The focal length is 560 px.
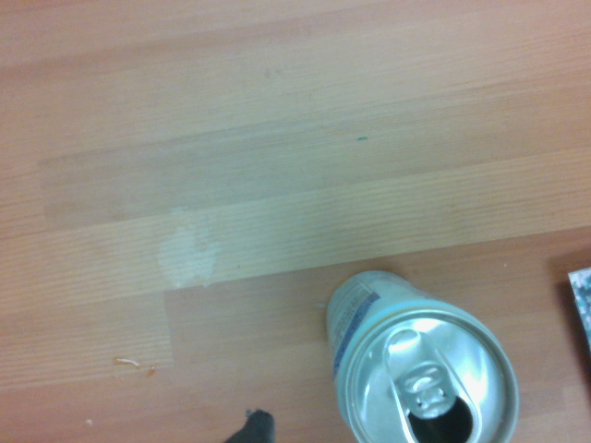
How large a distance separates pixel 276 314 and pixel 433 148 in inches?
5.03

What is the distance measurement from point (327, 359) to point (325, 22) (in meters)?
0.189

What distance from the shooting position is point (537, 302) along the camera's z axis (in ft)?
1.013

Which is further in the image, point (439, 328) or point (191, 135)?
point (191, 135)

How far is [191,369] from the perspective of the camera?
0.310 metres

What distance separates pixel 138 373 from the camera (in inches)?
12.21

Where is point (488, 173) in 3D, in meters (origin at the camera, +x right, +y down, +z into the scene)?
(0.107, -0.027, 0.313)

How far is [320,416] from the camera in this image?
0.308m

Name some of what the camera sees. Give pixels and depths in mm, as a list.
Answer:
- can (421, 373): 171 mm

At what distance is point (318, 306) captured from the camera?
1.018 feet

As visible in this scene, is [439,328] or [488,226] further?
[488,226]

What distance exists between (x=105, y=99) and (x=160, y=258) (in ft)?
0.313

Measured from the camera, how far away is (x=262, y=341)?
0.310 meters

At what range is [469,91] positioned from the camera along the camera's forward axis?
31.5 cm

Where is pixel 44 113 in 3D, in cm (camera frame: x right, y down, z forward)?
(-14.0, -6.1, 31.8)

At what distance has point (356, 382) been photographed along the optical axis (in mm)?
176

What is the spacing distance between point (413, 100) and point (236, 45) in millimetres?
104
